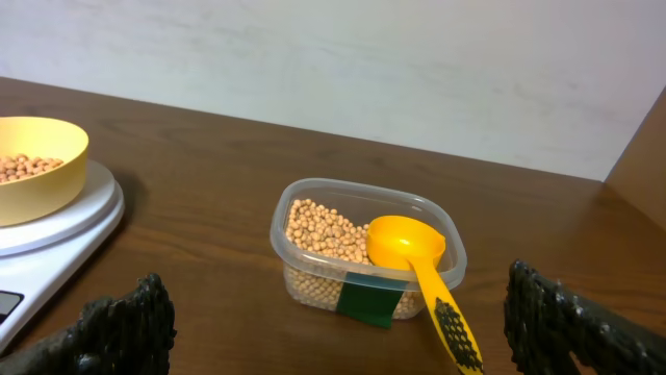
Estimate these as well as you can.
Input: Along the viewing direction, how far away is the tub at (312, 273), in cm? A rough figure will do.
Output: 24cm
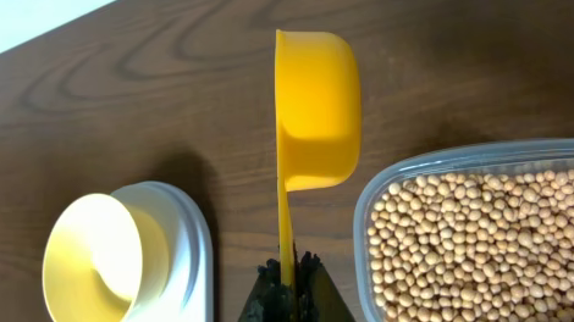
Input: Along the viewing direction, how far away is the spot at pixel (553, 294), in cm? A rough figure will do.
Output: 22cm
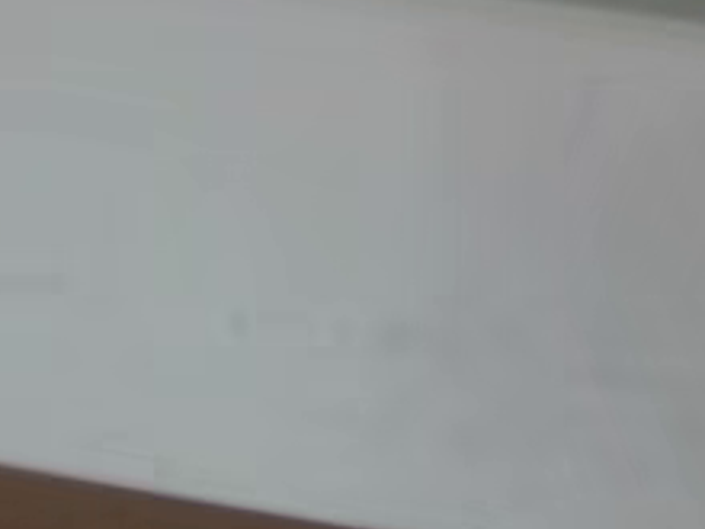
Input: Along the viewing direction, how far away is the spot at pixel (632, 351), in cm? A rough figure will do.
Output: 69cm
